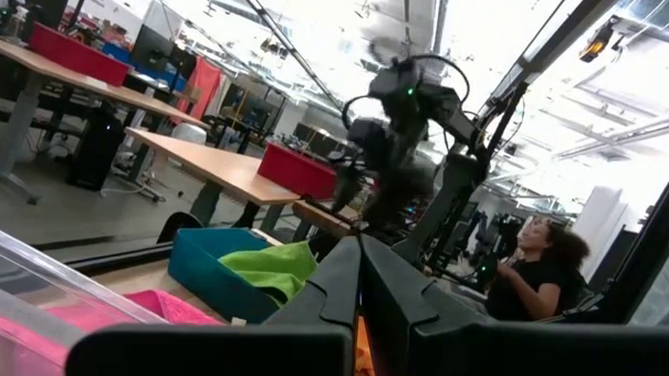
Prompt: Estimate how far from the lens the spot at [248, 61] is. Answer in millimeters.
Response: The depth is 5173 millimeters.

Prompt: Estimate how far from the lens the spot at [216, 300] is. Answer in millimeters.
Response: The depth is 526 millimeters.

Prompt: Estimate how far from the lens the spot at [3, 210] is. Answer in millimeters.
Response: The depth is 2078 millimeters.

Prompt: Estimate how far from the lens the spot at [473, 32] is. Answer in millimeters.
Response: The depth is 3948 millimeters.

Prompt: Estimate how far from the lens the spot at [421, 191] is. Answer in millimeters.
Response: The depth is 527 millimeters.

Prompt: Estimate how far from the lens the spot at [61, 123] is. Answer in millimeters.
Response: The depth is 3192 millimeters.

